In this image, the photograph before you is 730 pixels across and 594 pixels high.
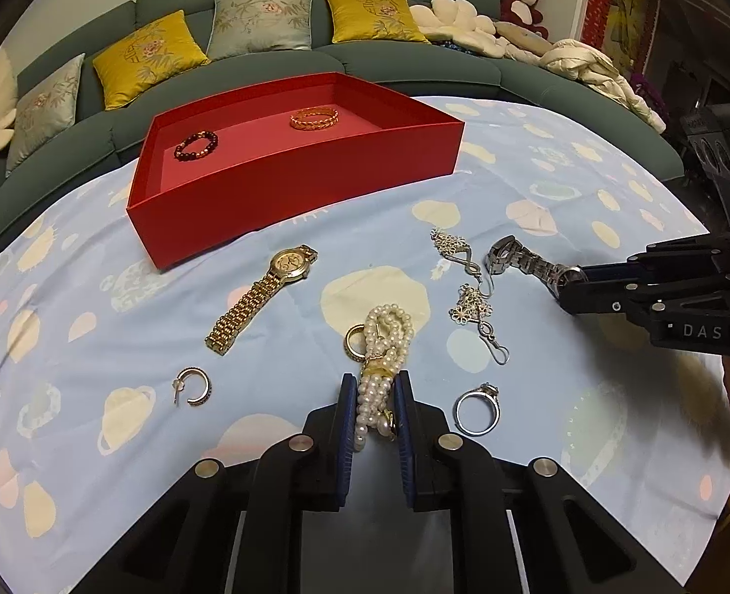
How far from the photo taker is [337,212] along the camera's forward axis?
19.7cm

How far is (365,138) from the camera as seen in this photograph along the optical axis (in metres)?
0.175

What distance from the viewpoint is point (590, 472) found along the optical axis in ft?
0.316

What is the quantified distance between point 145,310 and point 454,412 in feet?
0.565

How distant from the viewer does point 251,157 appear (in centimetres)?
25.6

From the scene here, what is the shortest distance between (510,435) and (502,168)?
24.8 centimetres

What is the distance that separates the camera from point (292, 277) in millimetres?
159

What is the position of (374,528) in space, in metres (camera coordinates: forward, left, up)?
(0.090, -0.003, -0.084)

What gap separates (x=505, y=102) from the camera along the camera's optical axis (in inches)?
17.82

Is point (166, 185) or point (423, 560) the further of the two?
point (166, 185)

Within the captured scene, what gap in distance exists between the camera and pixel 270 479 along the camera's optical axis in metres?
0.062

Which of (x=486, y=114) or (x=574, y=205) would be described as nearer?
(x=574, y=205)

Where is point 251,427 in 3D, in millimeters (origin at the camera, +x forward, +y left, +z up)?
(113, 47, -53)

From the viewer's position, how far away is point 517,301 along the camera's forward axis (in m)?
0.158

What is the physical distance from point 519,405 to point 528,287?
75mm

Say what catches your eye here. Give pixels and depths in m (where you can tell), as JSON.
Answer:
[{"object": "gold hoop earring", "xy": [191, 385]}, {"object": "silver watch", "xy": [520, 260], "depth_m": 0.176}, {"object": "dark bead bracelet", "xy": [195, 145]}, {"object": "red box", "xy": [297, 191], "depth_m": 0.180}, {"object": "silver ring", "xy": [477, 411]}, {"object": "green sofa", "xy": [376, 66], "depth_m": 0.772}]

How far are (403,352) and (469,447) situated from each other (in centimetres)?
6.5

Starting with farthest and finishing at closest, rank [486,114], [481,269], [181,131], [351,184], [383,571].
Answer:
1. [486,114]
2. [181,131]
3. [351,184]
4. [481,269]
5. [383,571]
